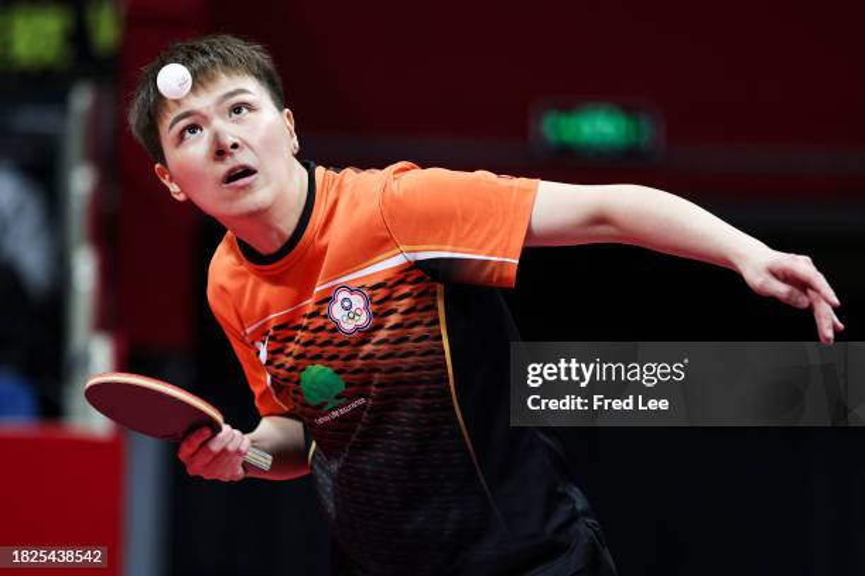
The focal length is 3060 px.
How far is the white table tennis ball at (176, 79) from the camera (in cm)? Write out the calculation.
Endpoints: (174, 63), (174, 100)
Actual size ≈ 5.6 cm
Apparent size = 100 - 63 = 37 px
Distance from the camera = focal length × actual size / apparent size = 3060 × 5.6 / 37 = 463.1 cm
